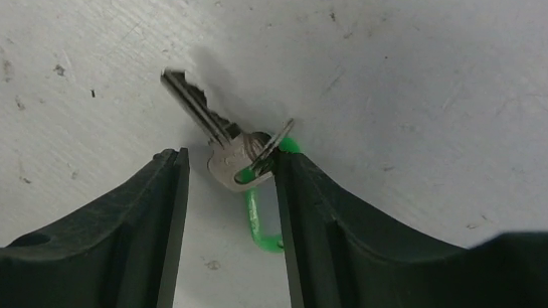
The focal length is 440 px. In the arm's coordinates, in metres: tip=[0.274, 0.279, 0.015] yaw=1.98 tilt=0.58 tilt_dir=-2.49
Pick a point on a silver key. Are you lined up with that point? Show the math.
Silver key: at (204, 113)
Where the gripper would land: (232, 155)
Gap right in the image ≈ -0.010 m
Gap up in the image ≈ 0.014 m
Image right, in the arm's axes = (cos(yaw), sin(yaw)) = (cos(1.98), sin(1.98)) = (-0.398, 0.917)
Image up, in the arm's axes = (-sin(yaw), cos(yaw)) = (-0.917, -0.398)
Move = gap right × image right + gap up × image up = -0.010 × (-0.398, 0.917) + 0.014 × (-0.917, -0.398) = (-0.009, -0.015) m
New position = tip + move = (0.274, 0.279) + (-0.009, -0.015) = (0.265, 0.264) m
Length of the move = √((-0.009)² + (-0.015)²) = 0.017 m
Lined up (within 0.02 m)? 0.017 < 0.02, so yes
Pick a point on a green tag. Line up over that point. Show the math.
Green tag: at (260, 218)
Where the gripper would land: (232, 155)
Gap right in the image ≈ 0.010 m
Gap up in the image ≈ -0.027 m
Image right, in the arm's axes = (cos(yaw), sin(yaw)) = (cos(1.98), sin(1.98)) = (-0.398, 0.917)
Image up, in the arm's axes = (-sin(yaw), cos(yaw)) = (-0.917, -0.398)
Move = gap right × image right + gap up × image up = 0.010 × (-0.398, 0.917) + (-0.027) × (-0.917, -0.398) = (0.021, 0.020) m
New position = tip + move = (0.274, 0.279) + (0.021, 0.020) = (0.295, 0.299) m
Length of the move = √(0.021² + 0.020²) = 0.029 m
Lined up before the move (within 0.02 m)? 0.029 ≥ 0.02, so no
